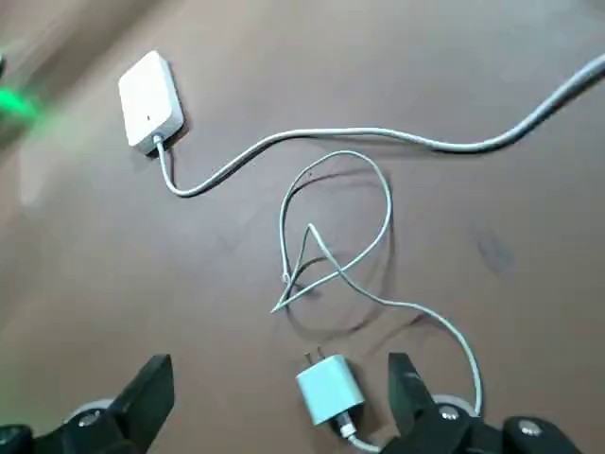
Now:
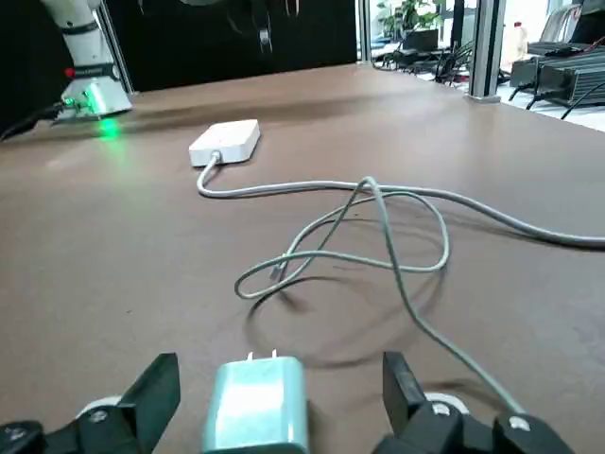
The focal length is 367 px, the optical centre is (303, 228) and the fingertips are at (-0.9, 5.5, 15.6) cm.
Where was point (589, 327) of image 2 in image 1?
[489, 245]
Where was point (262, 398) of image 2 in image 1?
[330, 387]
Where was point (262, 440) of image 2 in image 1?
[342, 409]
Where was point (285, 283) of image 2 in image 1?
[295, 275]
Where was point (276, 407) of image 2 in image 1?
[339, 389]
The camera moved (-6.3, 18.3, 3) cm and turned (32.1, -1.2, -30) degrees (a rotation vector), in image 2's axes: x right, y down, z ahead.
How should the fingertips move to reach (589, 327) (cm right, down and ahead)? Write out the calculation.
In image 1: (489, 245)
Lens distortion: small
Corrected for the turn = (489, 245) rotated by (-32.1, 1.2, 30) degrees = (449, 613)
Parallax in y = 613 - 327 = 286 px
Pixels from centre = 613 - 228 = 385 px
Depth = (focal length × move down - pixels from centre × move ahead) / parallax = (367 × 18.3 - 385 × 3) / 286 = (6716.1 - 1155) / 286 = 5561.1 / 286 = 19.4 cm
Right of the camera ≈ 15.3 cm
Down from the camera ≈ 5.3 cm
Offset = (right, down, depth) - fingertips = (15.3, 5.3, 19.4) - (-0.9, 5.5, 15.6) = (16.2, -0.2, 3.8) cm
Between the fingers? no
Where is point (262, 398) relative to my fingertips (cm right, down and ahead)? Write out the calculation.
In image 1: (330, 387)
Lens distortion: small
Corrected for the turn = (330, 387) rotated by (-32.1, 1.2, 30) degrees = (147, 735)
Parallax in y = 735 - 398 = 337 px
Pixels from centre = 735 - 228 = 507 px
Depth = (focal length × move down - pixels from centre × move ahead) / parallax = (367 × 18.3 - 507 × 3) / 337 = (6716.1 - 1521) / 337 = 5195.1 / 337 = 15.4 cm
Right of the camera = (x - centre x) × depth / focal length = (262 - 303) × 15.4 / 367 = -1.7 cm
Down from the camera = (y - centre y) × depth / focal length = (398 - 228) × 15.4 / 367 = 7.1 cm
Offset = (right, down, depth) - fingertips = (-1.7, 7.1, 15.4) - (-0.9, 5.5, 15.6) = (-0.8, 1.6, -0.2) cm
Between the fingers? maybe
